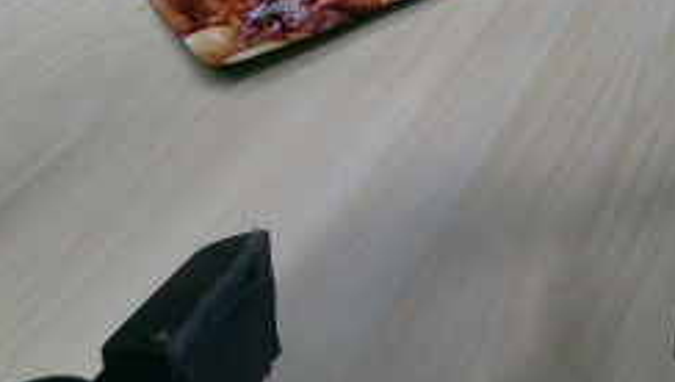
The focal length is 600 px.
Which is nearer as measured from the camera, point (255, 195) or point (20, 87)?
point (255, 195)

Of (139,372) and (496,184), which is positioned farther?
(496,184)

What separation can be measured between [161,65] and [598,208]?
0.518ft

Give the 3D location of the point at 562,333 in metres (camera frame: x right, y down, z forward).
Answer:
(0.057, 0.036, 0.145)

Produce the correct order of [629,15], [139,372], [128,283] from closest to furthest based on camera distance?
[139,372], [128,283], [629,15]

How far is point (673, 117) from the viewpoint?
0.613 ft

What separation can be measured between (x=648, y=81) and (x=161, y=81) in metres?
0.169

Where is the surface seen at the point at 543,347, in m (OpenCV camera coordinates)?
(0.052, 0.039, 0.143)

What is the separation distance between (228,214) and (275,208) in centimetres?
1.4

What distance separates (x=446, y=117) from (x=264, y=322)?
4.67 inches

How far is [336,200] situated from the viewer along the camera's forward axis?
180mm

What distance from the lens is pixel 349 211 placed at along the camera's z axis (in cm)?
17.7

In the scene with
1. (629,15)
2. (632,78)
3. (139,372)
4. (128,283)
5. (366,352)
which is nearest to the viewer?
(139,372)

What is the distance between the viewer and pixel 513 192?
175mm

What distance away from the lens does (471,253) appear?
0.163m

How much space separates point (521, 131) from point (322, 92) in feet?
0.224

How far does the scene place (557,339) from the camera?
0.144 metres

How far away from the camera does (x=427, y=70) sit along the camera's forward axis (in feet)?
0.697

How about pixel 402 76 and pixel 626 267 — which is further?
pixel 402 76

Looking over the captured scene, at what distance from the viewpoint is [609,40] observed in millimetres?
213

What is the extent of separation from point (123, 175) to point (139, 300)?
4.6cm

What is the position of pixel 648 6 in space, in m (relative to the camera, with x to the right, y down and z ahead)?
(0.122, -0.072, 0.224)

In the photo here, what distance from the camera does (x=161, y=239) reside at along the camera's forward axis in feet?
0.585
